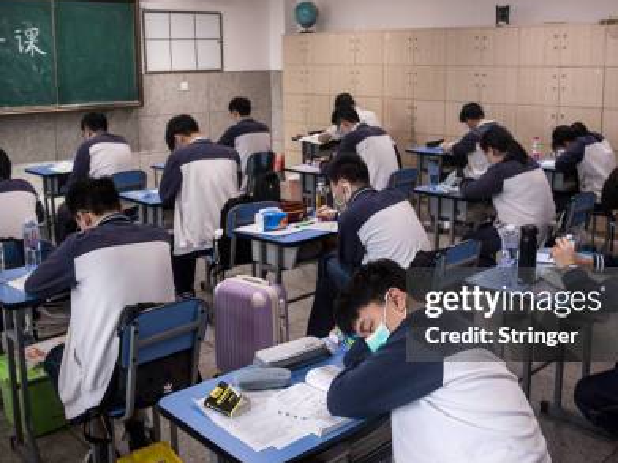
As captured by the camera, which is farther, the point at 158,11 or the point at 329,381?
the point at 158,11

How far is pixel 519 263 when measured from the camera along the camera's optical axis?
3.70 metres

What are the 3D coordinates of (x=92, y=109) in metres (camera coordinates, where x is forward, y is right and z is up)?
(9.34, -2.75, 1.55)

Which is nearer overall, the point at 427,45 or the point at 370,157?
the point at 370,157

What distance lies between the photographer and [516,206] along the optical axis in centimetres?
514

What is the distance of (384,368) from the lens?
74.1 inches

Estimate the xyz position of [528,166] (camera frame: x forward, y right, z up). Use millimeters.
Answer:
(5165, 1552, 458)

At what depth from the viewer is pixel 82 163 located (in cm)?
664

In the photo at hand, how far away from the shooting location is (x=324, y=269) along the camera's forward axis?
457 centimetres

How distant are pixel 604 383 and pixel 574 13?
633 cm

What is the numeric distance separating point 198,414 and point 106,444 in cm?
117

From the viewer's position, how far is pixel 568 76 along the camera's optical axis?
26.4 feet

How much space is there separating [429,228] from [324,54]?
371cm

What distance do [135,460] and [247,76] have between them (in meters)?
8.78

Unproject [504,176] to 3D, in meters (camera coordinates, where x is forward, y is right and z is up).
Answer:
(5.12, 1.37, 0.39)

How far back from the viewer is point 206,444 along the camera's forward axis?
2.15m

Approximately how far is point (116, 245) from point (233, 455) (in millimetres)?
1277

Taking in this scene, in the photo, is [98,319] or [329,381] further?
[98,319]

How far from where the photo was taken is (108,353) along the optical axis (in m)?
2.95

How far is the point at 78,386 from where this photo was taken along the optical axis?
301 cm

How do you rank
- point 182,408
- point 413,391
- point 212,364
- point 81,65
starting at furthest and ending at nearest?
point 81,65 → point 212,364 → point 182,408 → point 413,391

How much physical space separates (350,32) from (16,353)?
25.1ft

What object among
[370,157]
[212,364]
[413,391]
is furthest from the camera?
[370,157]
